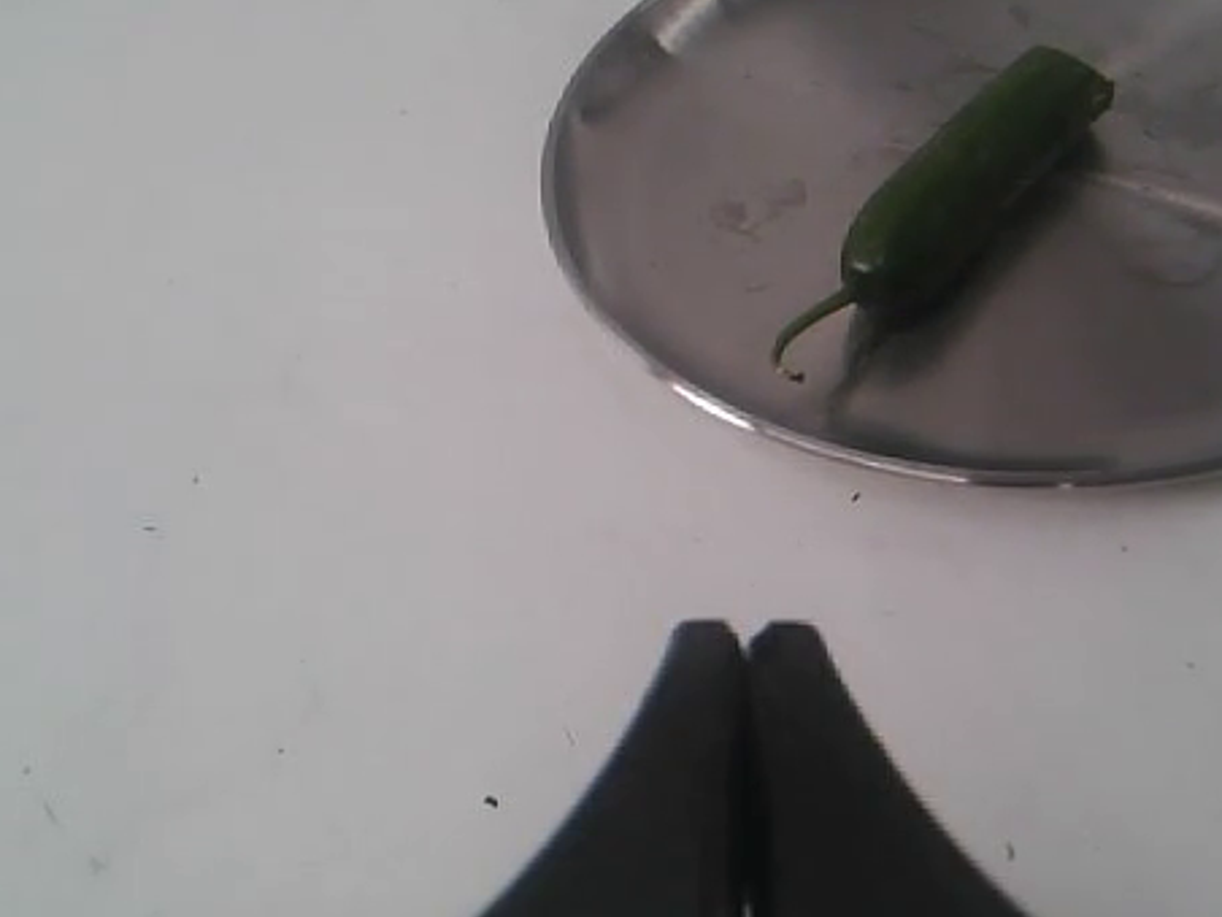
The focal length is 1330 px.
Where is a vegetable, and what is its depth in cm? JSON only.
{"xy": [961, 193], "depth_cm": 33.6}
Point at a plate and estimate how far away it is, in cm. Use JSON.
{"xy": [679, 128], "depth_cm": 40.2}
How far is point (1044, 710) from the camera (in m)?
0.255
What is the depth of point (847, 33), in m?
0.432
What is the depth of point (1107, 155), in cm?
37.5
